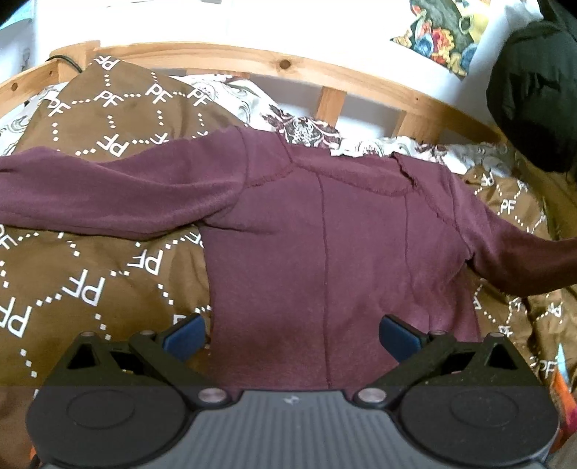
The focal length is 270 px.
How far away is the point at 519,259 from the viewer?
314 millimetres

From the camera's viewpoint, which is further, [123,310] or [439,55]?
[439,55]

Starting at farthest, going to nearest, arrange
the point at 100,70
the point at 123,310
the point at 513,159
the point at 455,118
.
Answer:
the point at 455,118 > the point at 513,159 > the point at 100,70 > the point at 123,310

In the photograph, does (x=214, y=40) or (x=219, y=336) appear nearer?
(x=219, y=336)

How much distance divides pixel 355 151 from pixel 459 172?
221mm

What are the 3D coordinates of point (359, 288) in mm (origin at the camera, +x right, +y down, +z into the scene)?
(78, 60, 291)

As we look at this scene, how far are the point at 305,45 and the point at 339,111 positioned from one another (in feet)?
0.520

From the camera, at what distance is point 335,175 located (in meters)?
0.373

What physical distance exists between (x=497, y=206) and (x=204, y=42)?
0.606 metres

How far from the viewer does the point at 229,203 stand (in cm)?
29.1

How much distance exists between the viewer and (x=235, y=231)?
299 millimetres

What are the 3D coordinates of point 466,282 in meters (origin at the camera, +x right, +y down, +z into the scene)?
(0.258, 0.066, 0.330)

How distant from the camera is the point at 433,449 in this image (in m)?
0.034

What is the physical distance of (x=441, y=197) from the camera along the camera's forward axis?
0.391 meters

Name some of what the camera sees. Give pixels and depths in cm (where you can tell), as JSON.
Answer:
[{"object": "black coat", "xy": [536, 98]}, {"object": "wooden bed rail", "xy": [327, 76], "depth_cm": 44.9}, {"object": "floral pillow", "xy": [301, 127], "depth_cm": 47.5}, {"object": "brown patterned quilt", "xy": [88, 282], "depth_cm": 17.7}]

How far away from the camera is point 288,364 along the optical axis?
0.215 m

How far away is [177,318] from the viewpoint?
22.5 cm

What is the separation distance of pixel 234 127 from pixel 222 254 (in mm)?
194
